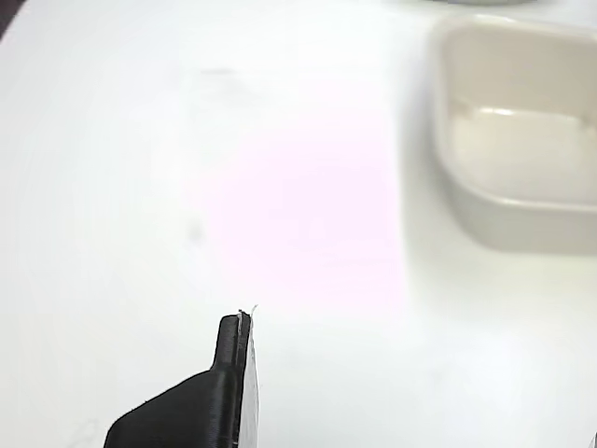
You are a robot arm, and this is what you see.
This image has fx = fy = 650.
What distance separates the bin at x=516, y=135 from the camera? No need to be exact.
0.55 metres
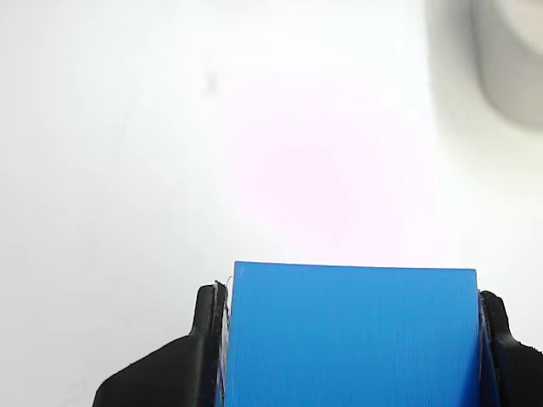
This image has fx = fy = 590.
What distance separates the white bin at x=509, y=58 from the camera? No need to be exact.
0.39 metres
